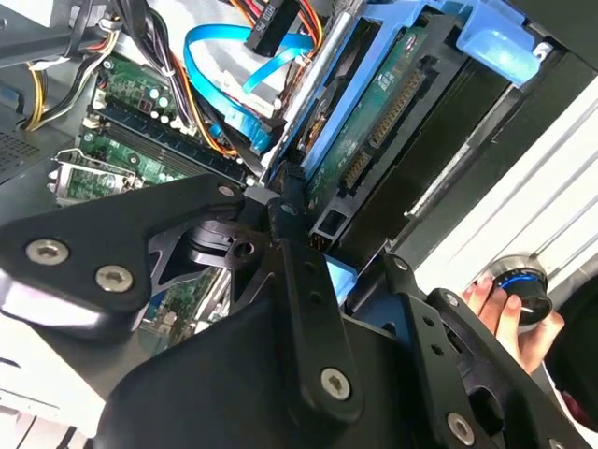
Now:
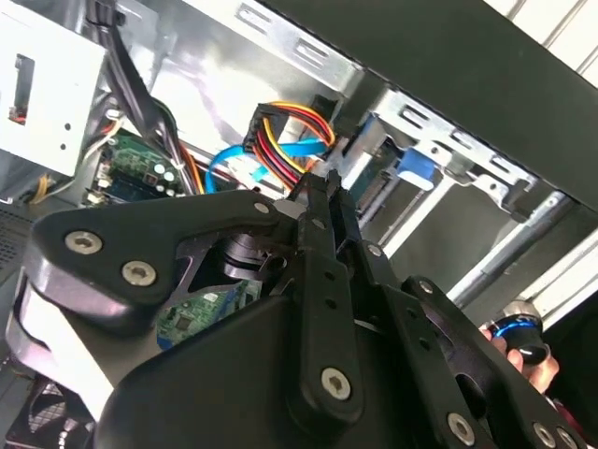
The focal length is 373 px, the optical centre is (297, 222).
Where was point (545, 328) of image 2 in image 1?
[550, 288]
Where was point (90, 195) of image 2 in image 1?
[85, 120]
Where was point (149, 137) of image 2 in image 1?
[138, 36]
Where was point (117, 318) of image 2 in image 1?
on the gripper
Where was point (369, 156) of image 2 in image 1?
[349, 18]
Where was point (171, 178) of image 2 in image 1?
[165, 103]
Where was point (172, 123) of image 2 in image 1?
[162, 27]
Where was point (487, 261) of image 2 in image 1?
[473, 133]
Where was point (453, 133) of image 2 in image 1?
out of view
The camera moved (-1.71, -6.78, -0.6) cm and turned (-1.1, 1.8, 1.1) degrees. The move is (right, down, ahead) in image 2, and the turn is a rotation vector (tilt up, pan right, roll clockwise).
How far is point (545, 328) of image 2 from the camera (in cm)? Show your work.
In image 1: (550, 288)
Lens distortion: small
With the camera's turn undone = (550, 288) rotated by (1.1, -1.8, -1.1) degrees = (534, 275)
Disparity in y = 275 - 328 = -53 px
Pixels from centre = 275 - 222 = 53 px
Depth = (focal length · move down - pixels from centre · move ahead) / disparity = (373 · (-6.78) - 53 · (-0.6)) / (-53) = (-2528.94 - (-31.8)) / (-53) = -2497.14 / (-53) = 47.1 cm
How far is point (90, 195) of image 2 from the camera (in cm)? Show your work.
In image 1: (85, 120)
Lens distortion: small
With the camera's turn undone = (85, 120) rotated by (1.1, -1.8, -1.1) degrees = (66, 115)
Disparity in y = 115 - 195 = -80 px
Pixels from centre = 115 - 222 = -107 px
Depth = (focal length · move down - pixels from centre · move ahead) / disparity = (373 · (-6.78) - (-107) · (-0.6)) / (-80) = (-2528.94 - 64.2) / (-80) = -2593.14 / (-80) = 32.4 cm
